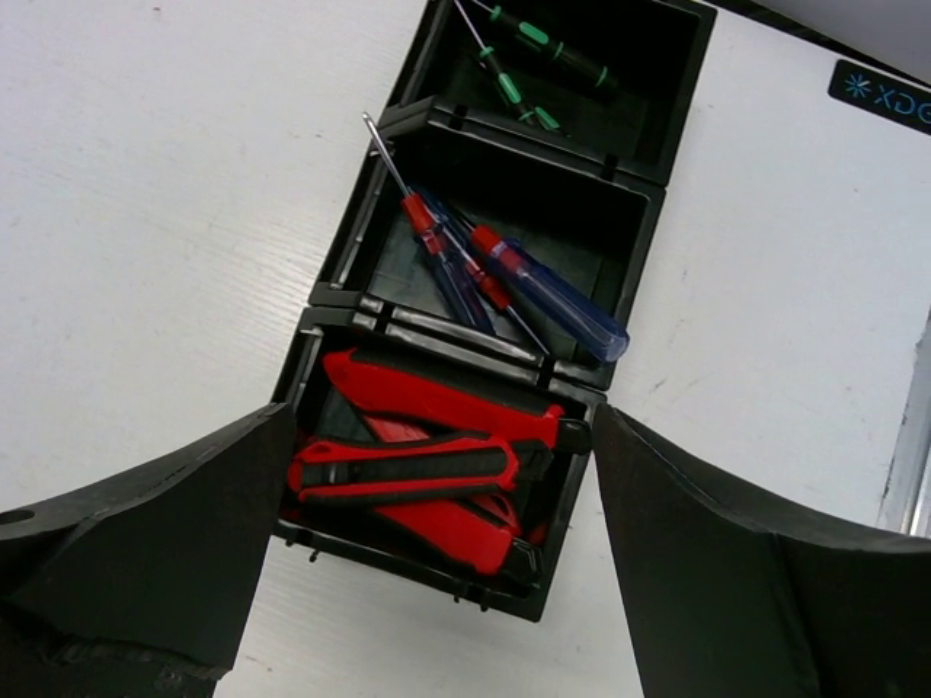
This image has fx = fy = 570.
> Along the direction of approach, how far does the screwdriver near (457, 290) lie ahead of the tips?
6.8 in
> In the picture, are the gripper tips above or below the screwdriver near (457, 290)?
below
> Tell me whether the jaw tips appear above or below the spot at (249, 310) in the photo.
below
